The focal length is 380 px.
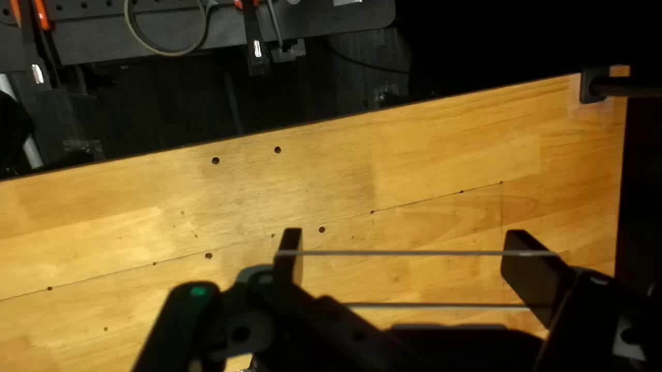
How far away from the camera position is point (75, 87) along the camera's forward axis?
455mm

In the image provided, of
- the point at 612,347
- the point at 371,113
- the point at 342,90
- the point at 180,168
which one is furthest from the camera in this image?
the point at 342,90

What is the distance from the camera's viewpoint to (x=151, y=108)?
4.054ft

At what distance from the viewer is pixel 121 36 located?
16.95 inches

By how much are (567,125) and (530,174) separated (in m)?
0.091

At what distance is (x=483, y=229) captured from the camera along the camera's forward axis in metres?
0.602

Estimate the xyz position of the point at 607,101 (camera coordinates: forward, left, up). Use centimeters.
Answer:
(58.9, -42.6, 13.4)

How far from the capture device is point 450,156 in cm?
55.5

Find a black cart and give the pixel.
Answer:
[93,41]

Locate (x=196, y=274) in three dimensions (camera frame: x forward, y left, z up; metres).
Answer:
(0.517, 0.186, -0.119)

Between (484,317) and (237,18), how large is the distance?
23.81 inches

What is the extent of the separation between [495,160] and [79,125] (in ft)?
4.056

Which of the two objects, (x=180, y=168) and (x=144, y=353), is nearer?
(x=144, y=353)

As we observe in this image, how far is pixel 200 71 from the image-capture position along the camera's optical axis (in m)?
1.242

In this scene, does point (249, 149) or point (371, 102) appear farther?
point (371, 102)

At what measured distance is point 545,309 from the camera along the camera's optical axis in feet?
0.426

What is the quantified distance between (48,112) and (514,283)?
4.695 ft

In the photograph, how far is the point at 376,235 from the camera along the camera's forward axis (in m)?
0.563

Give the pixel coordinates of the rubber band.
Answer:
(403,253)
